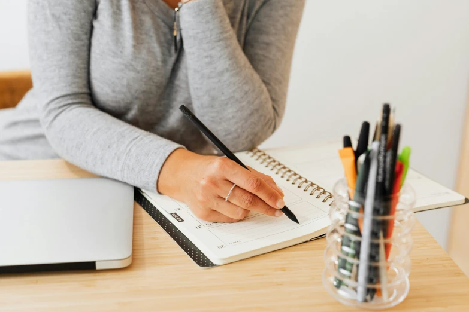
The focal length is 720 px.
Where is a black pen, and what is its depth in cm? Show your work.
Pixel: (226, 150)
Opposite edges: (180, 106), (299, 223)
Size in the image = sqrt((299 - 180)**2 + (223 - 106)**2) = 167 px
True size ~ 17.1 cm
Distance = focal length * true size / size in the image = 720 * 17.1 / 167 = 73.7 cm
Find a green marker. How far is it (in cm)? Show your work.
Pixel: (404, 162)
Opposite edges: (401, 186), (406, 146)
Size in the image = sqrt((406 - 401)**2 + (186 - 146)**2) = 40 px
True size ~ 3.2 cm
Distance = focal length * true size / size in the image = 720 * 3.2 / 40 = 57.6 cm
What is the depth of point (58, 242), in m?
0.672
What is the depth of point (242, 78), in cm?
93.1
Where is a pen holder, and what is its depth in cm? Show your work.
Pixel: (380, 248)
Opposite edges: (364, 307), (374, 201)
Size in the image = sqrt((374 - 364)**2 + (307 - 201)**2) = 106 px
True size ~ 9.1 cm
Distance = focal length * true size / size in the image = 720 * 9.1 / 106 = 61.8 cm
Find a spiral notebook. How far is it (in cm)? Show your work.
Pixel: (269, 231)
Opposite edges: (166, 231), (463, 197)
Size in the image = sqrt((463 - 166)**2 + (231 - 197)**2) = 299 px
True size ~ 31.2 cm
Distance = focal length * true size / size in the image = 720 * 31.2 / 299 = 75.1 cm
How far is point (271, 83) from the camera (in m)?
1.003
